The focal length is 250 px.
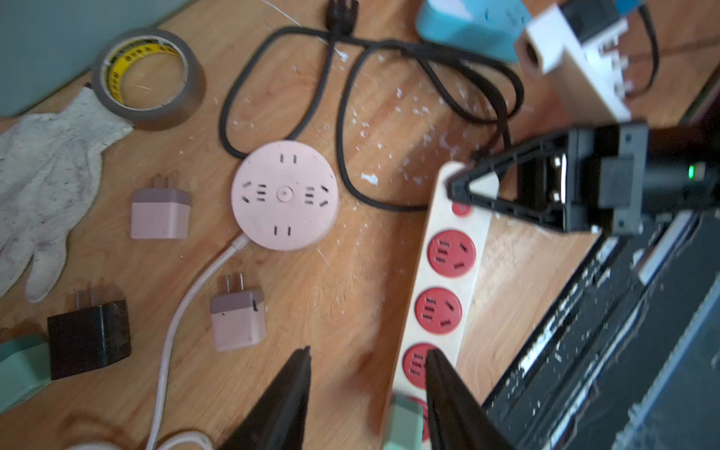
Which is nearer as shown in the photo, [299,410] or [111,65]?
[299,410]

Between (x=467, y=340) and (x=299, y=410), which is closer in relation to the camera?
(x=299, y=410)

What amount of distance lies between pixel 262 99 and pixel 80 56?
17.7cm

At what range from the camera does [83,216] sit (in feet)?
0.817

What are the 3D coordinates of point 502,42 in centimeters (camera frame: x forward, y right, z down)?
(27.1, 15.0, -17.8)

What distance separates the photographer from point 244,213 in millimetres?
235

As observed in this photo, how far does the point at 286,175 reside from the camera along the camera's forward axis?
240mm

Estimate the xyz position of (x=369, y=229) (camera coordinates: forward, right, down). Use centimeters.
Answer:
(26.8, 0.7, 1.1)

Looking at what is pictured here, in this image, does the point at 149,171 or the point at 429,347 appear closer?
the point at 429,347

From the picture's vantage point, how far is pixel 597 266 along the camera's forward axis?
278 millimetres

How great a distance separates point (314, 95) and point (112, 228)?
243mm

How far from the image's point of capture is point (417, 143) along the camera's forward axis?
0.283 meters

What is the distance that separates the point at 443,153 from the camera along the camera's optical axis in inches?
11.13

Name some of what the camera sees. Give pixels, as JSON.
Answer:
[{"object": "black cable", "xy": [341, 126]}]

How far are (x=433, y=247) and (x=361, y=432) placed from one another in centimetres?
18.6

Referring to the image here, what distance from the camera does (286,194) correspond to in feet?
0.777

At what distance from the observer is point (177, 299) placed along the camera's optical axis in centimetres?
24.9

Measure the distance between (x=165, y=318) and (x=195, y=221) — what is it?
9.3 centimetres
